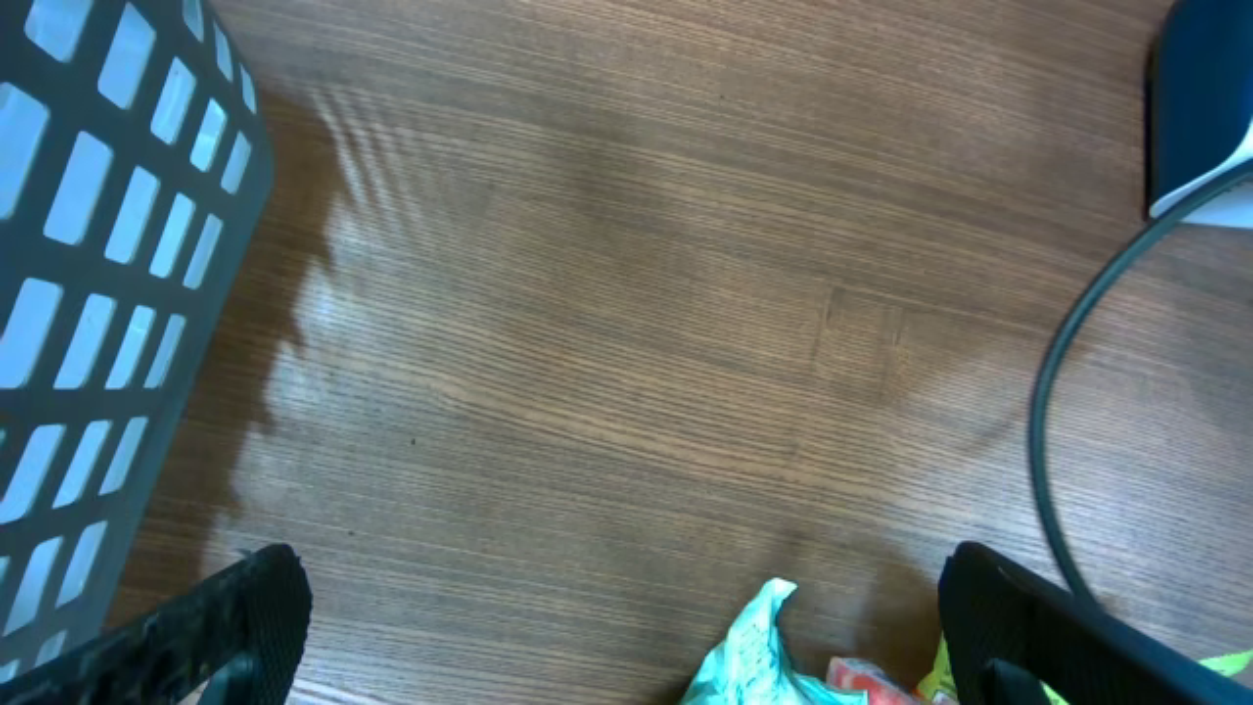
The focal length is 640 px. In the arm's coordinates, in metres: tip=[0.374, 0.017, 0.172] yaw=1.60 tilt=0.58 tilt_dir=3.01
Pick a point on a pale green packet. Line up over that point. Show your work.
Pale green packet: at (746, 674)
Where the gripper would land: (580, 481)
Error right in the image ≈ 0.064 m
Error up in the image ≈ -0.071 m
Image right, in the arm's axes = (cos(yaw), sin(yaw)) = (cos(1.60), sin(1.60)) = (-0.029, 1.000)
Image up, in the arm's axes = (-sin(yaw), cos(yaw)) = (-1.000, -0.029)
Move = error right × image right + error up × image up = 0.064 × (-0.029, 1.000) + (-0.071) × (-1.000, -0.029) = (0.069, 0.066) m
New position = tip + move = (0.374, 0.017) + (0.069, 0.066) = (0.443, 0.083) m
Length of the move = √(0.069² + 0.066²) = 0.095 m
Lined up to begin with (within 0.02 m)? 0.095 ≥ 0.02, so no
